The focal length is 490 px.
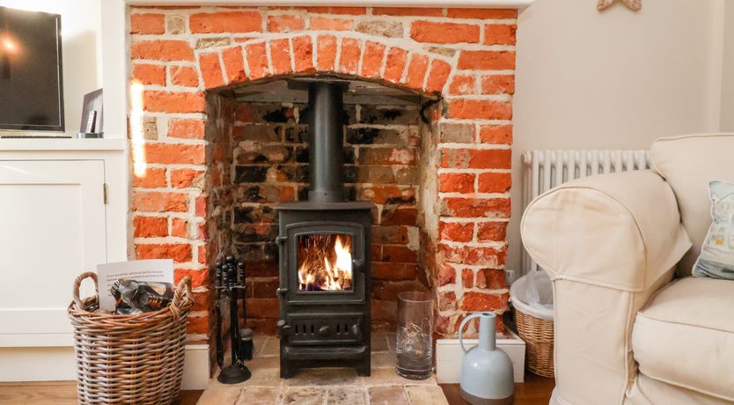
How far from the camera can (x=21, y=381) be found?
1919mm

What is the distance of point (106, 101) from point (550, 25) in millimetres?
2042

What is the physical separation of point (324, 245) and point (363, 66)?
72cm

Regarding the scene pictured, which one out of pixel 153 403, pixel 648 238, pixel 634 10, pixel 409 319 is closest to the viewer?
pixel 648 238

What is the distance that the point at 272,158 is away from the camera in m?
2.39

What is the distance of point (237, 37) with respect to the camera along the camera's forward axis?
182 centimetres

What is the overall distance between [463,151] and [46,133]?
179 cm

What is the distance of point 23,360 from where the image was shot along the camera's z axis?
192cm

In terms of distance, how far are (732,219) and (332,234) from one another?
1.30 meters

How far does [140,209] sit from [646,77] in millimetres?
2443

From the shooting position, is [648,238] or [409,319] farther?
[409,319]

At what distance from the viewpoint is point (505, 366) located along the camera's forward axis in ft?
5.68

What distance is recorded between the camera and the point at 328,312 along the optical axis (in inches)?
75.8

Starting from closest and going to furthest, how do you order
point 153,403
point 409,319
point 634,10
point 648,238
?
point 648,238 → point 153,403 → point 409,319 → point 634,10

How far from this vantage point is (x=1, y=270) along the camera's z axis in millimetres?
1867

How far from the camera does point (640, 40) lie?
8.04ft

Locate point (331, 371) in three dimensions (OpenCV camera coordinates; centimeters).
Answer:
(-15, 69, 200)

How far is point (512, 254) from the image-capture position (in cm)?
249

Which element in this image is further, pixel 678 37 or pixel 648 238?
pixel 678 37

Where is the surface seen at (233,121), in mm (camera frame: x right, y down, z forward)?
(-644, -393, 2365)

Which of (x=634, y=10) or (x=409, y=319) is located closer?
(x=409, y=319)

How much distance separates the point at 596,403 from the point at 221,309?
143 cm

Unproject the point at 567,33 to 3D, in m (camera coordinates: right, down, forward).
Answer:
(0.99, -0.84, 2.43)
